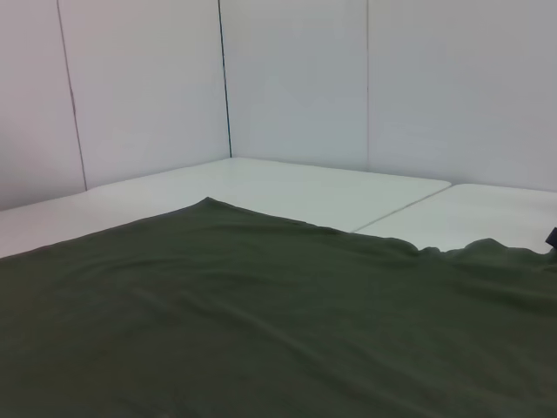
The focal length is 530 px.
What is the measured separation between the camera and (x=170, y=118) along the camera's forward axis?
1157 millimetres

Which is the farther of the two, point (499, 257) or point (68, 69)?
point (68, 69)

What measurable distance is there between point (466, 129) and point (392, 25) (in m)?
0.231

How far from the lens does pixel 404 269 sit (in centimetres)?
57.2

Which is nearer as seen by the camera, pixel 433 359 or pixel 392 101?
pixel 433 359

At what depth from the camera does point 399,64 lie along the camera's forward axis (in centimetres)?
97.9

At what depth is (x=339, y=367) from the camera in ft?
1.307

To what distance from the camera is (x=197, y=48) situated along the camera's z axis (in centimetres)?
117.8

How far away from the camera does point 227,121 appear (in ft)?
4.186

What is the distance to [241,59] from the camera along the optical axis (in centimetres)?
120.7

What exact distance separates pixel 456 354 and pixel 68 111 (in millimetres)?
835

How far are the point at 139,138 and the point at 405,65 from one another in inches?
21.63

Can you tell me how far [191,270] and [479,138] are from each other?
0.585m

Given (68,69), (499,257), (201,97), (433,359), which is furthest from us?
(201,97)

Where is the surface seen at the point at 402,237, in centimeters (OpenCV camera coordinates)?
(16.9, 3.2, 69.0)

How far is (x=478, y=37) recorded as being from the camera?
0.881 metres

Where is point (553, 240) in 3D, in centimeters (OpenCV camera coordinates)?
(31.9, 3.2, 60.6)
